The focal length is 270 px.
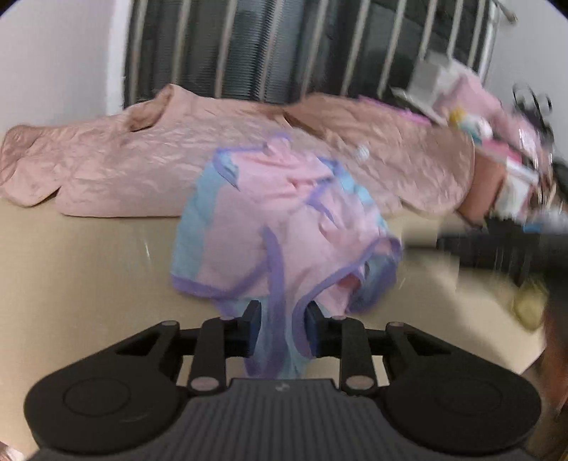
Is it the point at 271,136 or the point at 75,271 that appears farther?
the point at 271,136

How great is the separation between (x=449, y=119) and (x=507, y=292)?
42.3cm

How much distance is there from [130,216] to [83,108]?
565 millimetres

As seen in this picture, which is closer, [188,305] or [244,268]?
[188,305]

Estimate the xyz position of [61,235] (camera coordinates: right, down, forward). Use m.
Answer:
(-0.246, -0.007, 0.218)

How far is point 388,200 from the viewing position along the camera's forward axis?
0.382 m

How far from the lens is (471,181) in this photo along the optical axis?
39.8cm

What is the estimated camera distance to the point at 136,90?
0.600 metres

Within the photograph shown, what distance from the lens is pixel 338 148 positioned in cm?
55.9

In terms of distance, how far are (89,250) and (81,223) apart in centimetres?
5.9

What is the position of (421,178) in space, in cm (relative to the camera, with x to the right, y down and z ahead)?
(27.8, -12.8, 47.9)

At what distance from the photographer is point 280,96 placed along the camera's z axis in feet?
2.395

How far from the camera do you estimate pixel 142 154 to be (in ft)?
1.251

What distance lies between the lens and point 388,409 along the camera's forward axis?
0.153ft

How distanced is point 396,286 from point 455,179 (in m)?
0.329

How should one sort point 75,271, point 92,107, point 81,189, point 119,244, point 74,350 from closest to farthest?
point 74,350 → point 75,271 → point 119,244 → point 81,189 → point 92,107

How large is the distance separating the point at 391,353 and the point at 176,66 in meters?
0.800

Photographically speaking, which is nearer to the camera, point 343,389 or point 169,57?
point 343,389

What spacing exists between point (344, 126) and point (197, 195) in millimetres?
475

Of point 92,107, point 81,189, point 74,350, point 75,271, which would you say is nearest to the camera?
point 74,350

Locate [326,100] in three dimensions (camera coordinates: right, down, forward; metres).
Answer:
(0.103, -0.343, 0.575)

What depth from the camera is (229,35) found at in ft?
1.844

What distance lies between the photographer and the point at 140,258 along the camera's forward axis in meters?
0.218
